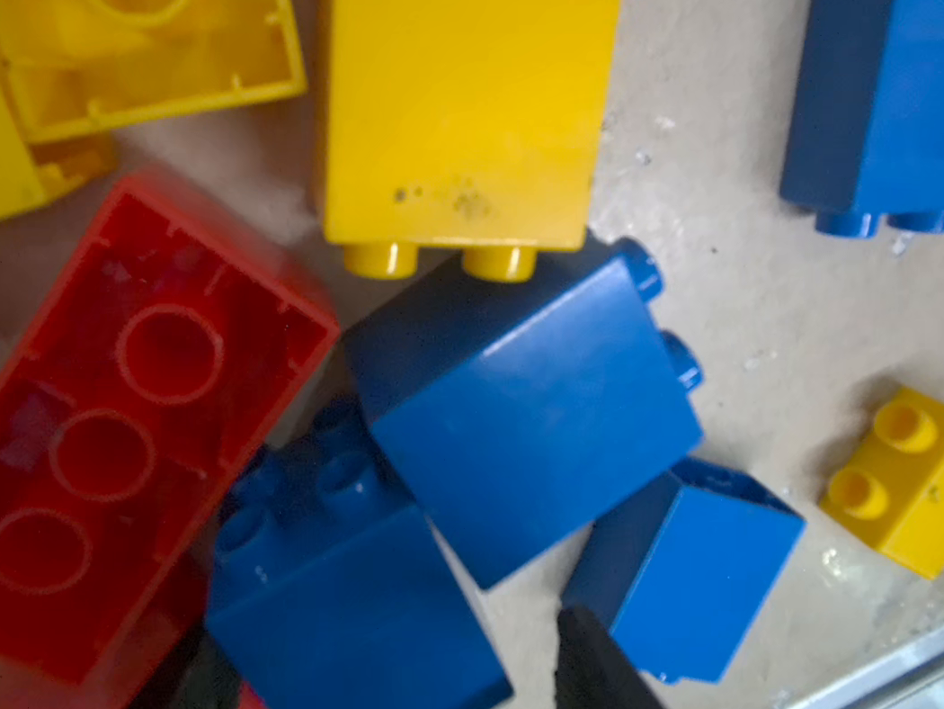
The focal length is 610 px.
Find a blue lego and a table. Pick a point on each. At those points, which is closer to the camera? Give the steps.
Blue lego: at (352, 643), depth ≈ 8.6 cm
Table: at (782, 335), depth ≈ 12.4 cm
Compare the depths: 8.6 < 12.4
Answer: blue lego
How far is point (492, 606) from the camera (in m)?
0.130
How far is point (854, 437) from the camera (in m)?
0.135
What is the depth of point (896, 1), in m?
0.092
